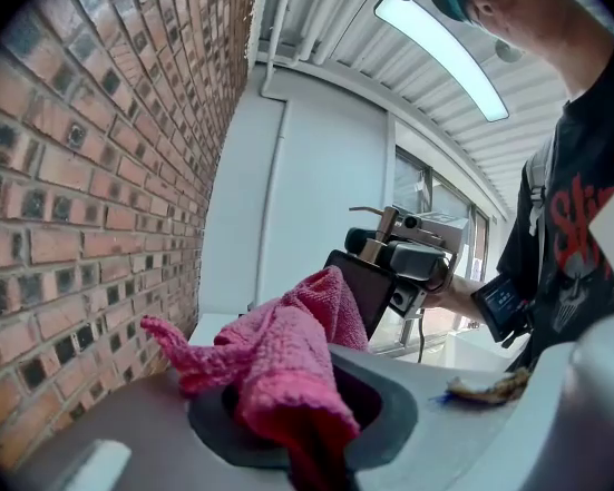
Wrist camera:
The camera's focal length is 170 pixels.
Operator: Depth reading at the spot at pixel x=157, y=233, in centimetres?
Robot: 47.4
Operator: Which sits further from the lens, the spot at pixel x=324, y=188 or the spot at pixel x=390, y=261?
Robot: spot at pixel x=324, y=188
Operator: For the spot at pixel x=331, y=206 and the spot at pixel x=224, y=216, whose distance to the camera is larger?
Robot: spot at pixel x=331, y=206
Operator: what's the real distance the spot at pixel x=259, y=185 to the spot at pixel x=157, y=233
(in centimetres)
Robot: 73.4
